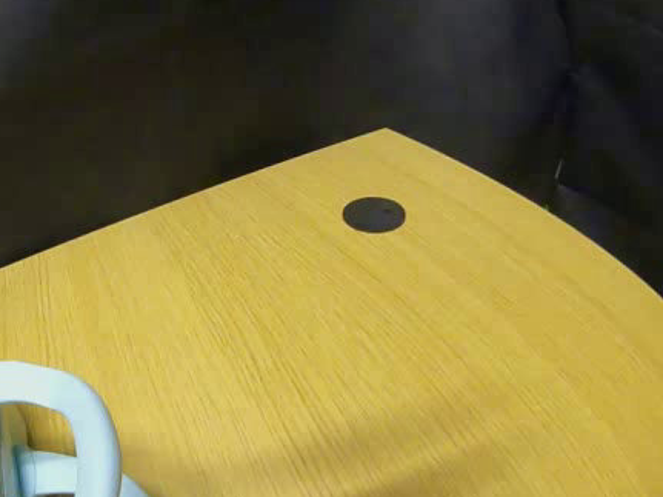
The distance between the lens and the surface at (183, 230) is 40 cm.
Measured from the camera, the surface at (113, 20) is 32 cm away.
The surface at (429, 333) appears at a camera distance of 31 cm.
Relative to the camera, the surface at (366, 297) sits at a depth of 33 cm.
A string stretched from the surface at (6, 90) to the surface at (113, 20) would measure 11 cm.
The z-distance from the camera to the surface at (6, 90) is 30 cm.
